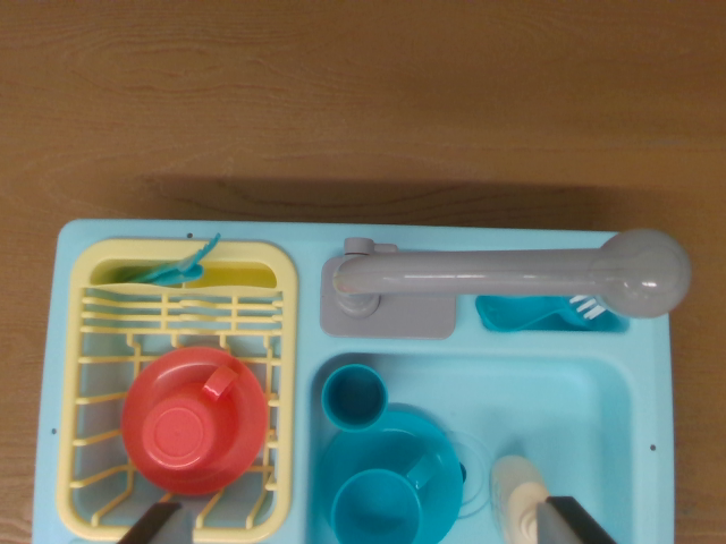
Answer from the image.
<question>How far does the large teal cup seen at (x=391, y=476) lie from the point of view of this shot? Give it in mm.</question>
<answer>471 millimetres.</answer>
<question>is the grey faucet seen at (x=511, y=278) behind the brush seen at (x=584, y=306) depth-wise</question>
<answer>No.</answer>
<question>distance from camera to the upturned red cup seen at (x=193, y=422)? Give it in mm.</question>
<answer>439 millimetres.</answer>
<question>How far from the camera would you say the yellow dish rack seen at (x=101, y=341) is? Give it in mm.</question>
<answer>458 millimetres.</answer>
